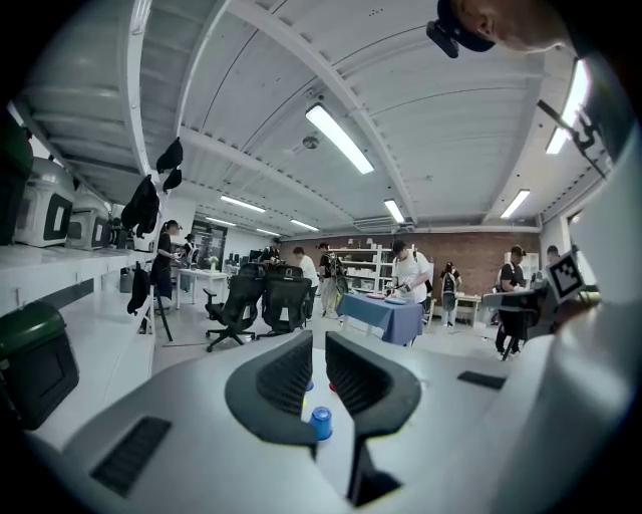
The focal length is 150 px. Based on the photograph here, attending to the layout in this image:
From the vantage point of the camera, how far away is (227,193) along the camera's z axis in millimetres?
3740

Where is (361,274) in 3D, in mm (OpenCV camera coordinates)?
(1352, 575, 4712)

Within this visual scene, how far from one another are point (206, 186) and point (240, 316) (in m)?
3.792

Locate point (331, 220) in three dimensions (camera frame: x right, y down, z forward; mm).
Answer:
(437, -1296, 5298)

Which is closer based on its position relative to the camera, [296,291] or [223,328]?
[296,291]

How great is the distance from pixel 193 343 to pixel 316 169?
332.1cm

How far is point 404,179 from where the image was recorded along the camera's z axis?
2454 millimetres

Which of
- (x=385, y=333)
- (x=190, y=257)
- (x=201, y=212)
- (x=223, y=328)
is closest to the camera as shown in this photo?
(x=385, y=333)

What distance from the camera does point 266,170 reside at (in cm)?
253.8

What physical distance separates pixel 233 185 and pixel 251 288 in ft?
10.301

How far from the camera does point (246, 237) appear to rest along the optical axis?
17.918ft

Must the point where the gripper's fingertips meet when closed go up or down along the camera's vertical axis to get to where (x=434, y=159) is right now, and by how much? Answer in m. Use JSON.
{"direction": "up", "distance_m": 1.571}

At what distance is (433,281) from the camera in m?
3.632

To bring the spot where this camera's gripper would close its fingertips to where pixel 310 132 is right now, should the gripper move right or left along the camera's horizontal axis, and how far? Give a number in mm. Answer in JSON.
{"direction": "left", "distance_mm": 129}

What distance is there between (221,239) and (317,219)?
375.4cm

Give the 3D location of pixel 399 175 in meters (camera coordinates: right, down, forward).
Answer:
(1.404, -1.424, 2.274)

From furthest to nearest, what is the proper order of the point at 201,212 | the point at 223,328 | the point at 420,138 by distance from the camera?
the point at 201,212, the point at 223,328, the point at 420,138

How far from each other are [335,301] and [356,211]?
265.9cm

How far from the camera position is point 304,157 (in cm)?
229.9

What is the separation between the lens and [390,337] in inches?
48.48

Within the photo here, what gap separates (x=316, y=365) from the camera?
1.940 ft

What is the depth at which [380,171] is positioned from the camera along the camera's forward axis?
2.388 m

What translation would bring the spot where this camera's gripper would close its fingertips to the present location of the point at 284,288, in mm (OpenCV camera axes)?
(-385, 294, 1485)

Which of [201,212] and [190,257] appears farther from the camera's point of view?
[201,212]

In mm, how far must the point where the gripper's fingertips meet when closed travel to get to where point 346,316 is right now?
1991

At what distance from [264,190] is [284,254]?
3079 mm

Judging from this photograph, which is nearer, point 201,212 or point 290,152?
point 290,152
